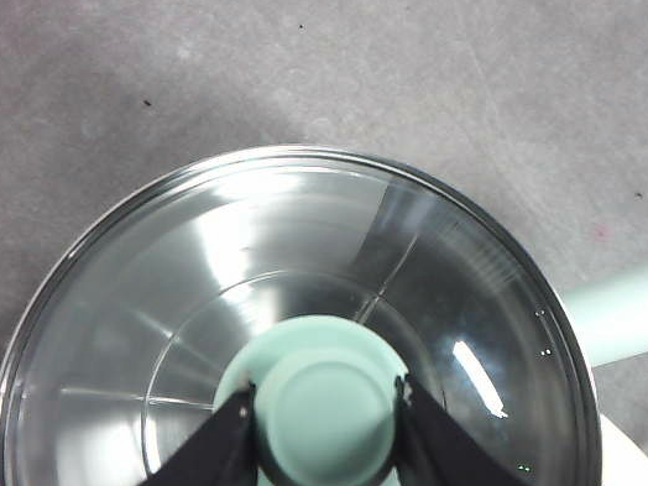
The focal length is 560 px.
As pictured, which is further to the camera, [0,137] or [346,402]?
[0,137]

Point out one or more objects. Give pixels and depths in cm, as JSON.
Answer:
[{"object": "green lid knob", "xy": [328, 421], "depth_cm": 10.6}]

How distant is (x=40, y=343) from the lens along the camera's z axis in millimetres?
148

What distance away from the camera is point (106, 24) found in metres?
0.338

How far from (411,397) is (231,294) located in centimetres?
8.9

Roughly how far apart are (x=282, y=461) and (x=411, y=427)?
0.082 ft

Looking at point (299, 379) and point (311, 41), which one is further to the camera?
point (311, 41)

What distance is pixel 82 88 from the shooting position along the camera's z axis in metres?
0.324

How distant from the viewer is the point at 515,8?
1.219ft

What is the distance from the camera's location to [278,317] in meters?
0.185

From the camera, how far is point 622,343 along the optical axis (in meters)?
0.194

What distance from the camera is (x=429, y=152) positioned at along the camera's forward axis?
1.104ft

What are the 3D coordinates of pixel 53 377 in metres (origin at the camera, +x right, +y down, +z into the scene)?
(-0.073, 0.037, 0.152)

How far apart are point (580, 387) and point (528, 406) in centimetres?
1.6

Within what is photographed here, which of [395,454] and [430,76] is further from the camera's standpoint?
[430,76]

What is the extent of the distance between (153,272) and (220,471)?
0.090 meters

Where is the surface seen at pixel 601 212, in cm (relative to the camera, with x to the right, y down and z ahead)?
(16.6, -1.8, 33.7)

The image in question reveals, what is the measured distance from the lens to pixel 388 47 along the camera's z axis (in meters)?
0.354
